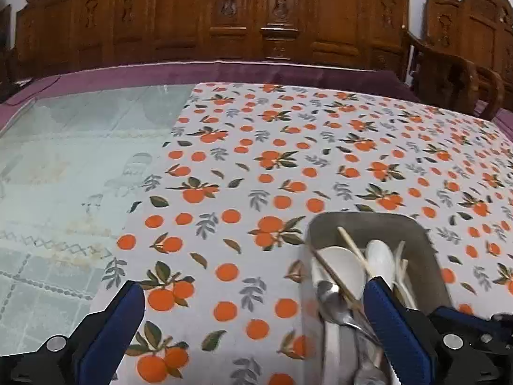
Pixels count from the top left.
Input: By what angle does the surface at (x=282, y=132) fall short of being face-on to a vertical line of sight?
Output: 1 deg
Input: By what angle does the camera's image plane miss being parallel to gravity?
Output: 42 deg
